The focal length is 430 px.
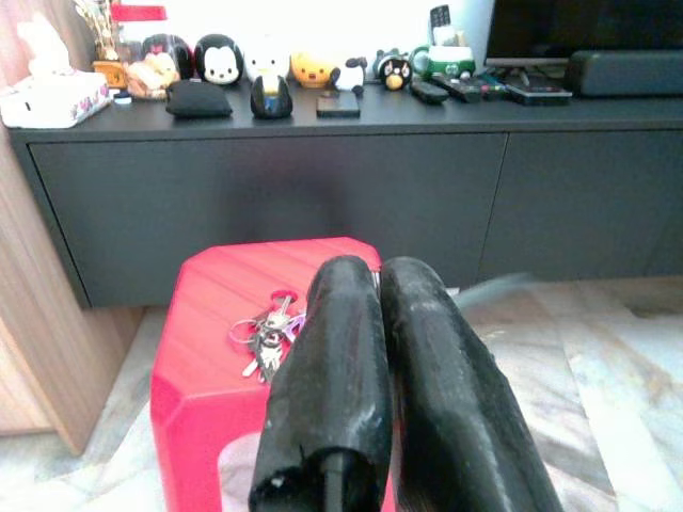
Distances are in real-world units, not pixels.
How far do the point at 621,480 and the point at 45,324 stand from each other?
3.412ft

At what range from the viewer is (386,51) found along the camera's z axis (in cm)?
102.7

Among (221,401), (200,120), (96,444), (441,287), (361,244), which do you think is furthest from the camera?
(96,444)

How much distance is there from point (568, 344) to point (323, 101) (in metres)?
0.82

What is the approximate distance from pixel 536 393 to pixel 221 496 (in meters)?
0.73

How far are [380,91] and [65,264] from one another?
0.69 metres

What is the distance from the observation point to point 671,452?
0.82 m

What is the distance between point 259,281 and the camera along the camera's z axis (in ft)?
1.76

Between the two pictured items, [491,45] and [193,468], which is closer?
[193,468]

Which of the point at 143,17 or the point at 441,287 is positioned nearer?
the point at 441,287

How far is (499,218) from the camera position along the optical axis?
81.5 centimetres

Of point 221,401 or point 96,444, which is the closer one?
point 221,401

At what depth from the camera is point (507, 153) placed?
0.75 meters

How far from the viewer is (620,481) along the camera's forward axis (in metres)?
0.77

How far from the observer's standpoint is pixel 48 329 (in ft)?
2.38

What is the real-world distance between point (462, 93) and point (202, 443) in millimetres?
747

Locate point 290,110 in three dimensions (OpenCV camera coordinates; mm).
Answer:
(-84, -238, 737)

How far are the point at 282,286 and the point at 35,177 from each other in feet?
1.53

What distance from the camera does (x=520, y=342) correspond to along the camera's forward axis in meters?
1.06

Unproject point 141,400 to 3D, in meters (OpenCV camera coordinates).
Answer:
(-0.421, 0.321, 0.915)

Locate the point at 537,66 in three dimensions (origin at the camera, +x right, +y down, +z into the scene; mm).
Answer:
(428, -396, 931)

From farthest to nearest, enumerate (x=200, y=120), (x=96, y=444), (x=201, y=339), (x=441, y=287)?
1. (x=96, y=444)
2. (x=200, y=120)
3. (x=201, y=339)
4. (x=441, y=287)

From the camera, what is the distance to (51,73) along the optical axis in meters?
0.69
